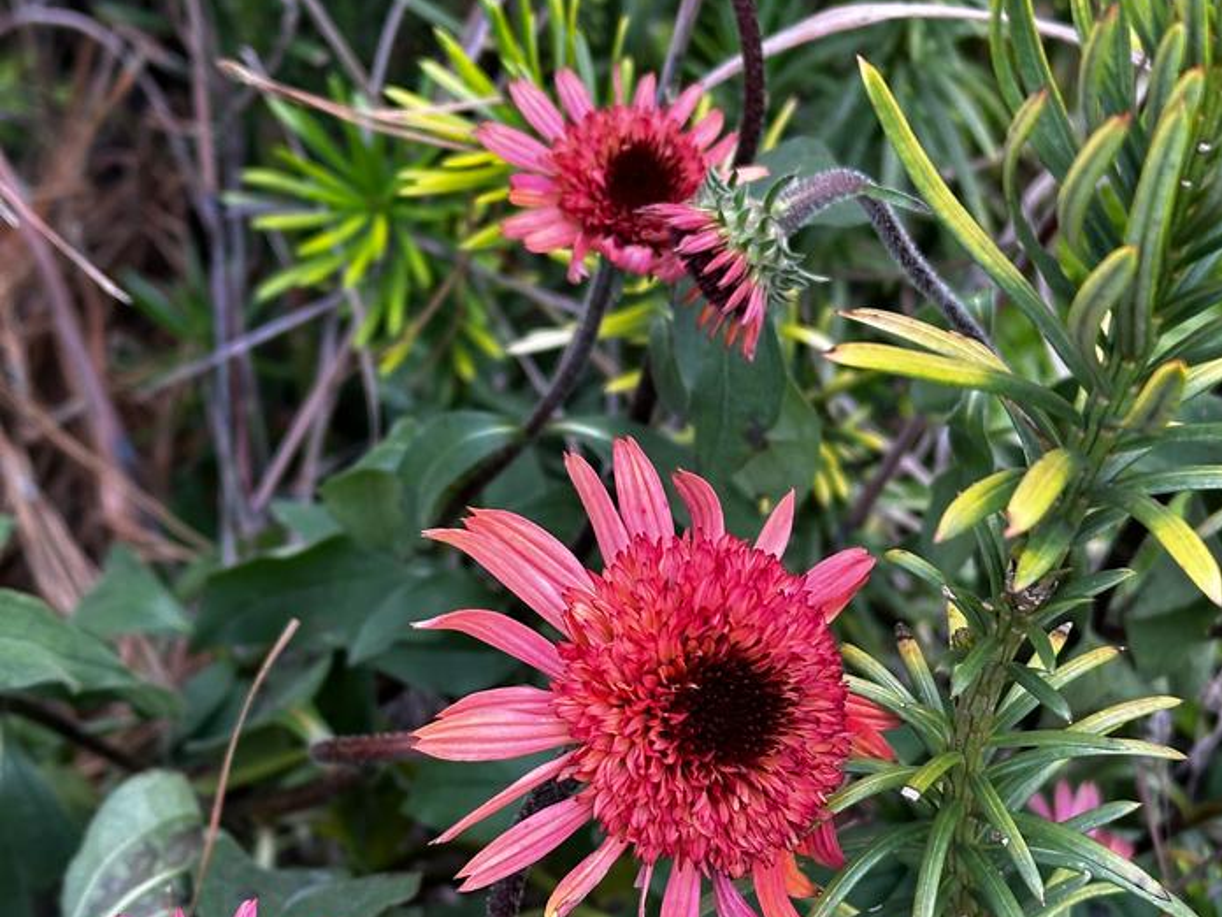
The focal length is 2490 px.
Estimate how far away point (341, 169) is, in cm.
55.1
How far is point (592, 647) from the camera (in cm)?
35.0
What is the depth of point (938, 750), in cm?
37.3
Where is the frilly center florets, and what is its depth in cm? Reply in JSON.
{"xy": [704, 701], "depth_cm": 34.8}
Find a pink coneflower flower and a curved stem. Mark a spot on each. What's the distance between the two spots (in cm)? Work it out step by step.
Pink coneflower flower: pixel (664, 707), depth: about 34.6 cm
Curved stem: pixel (550, 392), depth: about 45.7 cm
Gap in the image plane: about 5.8 cm
Depth gap = 45.7 - 34.6 = 11.1 cm
Straight-line distance = sqrt(gap in the image plane^2 + depth gap^2) = sqrt(5.8^2 + 11.1^2) = 12.5 cm
